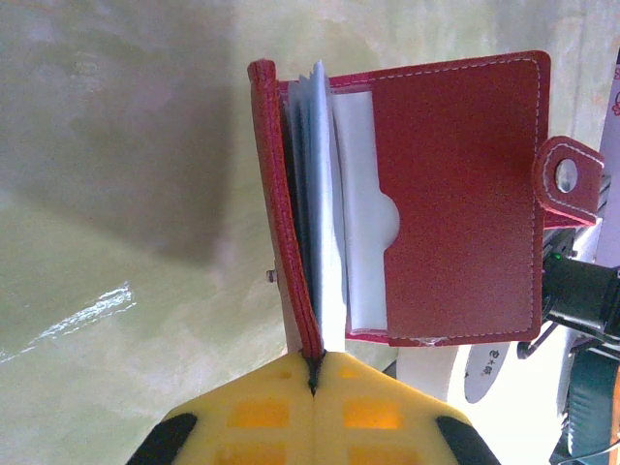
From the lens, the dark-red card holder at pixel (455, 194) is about 13 centimetres away.
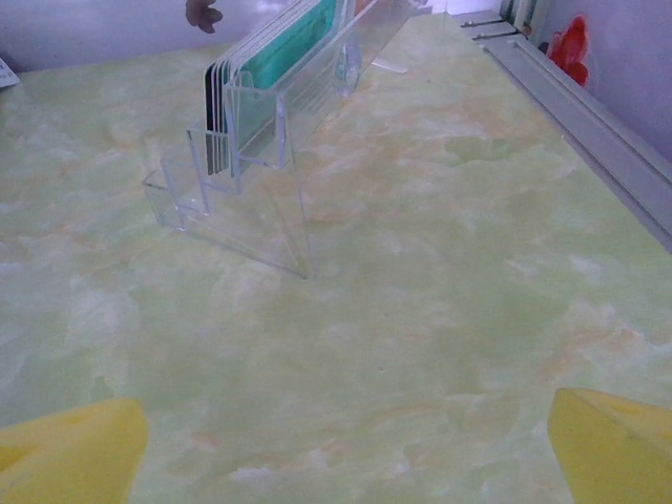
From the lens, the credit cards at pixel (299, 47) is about 17 centimetres away.
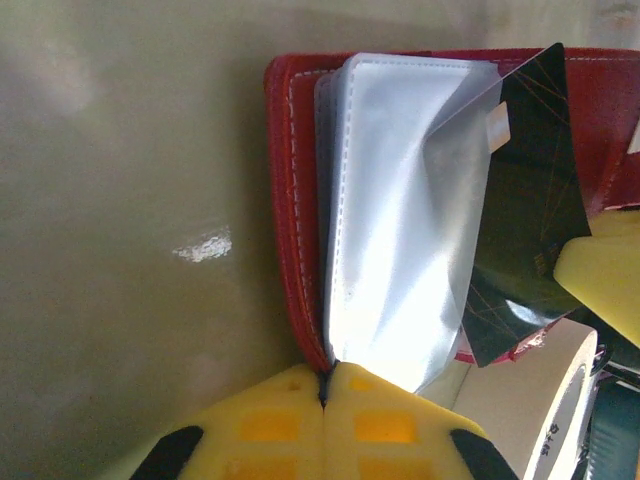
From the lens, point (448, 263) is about 10 centimetres away.
